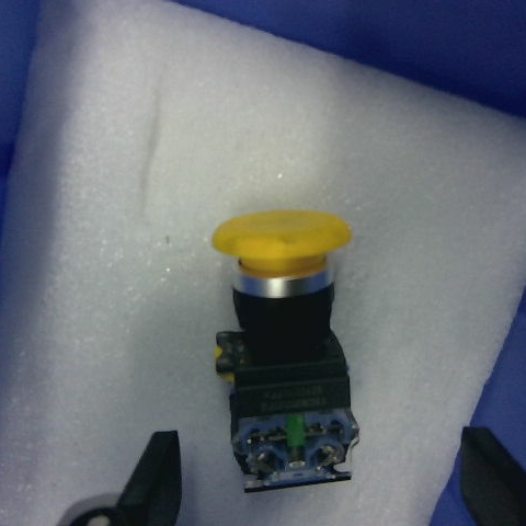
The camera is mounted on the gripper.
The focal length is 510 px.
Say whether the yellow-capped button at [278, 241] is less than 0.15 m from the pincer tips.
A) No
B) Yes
B

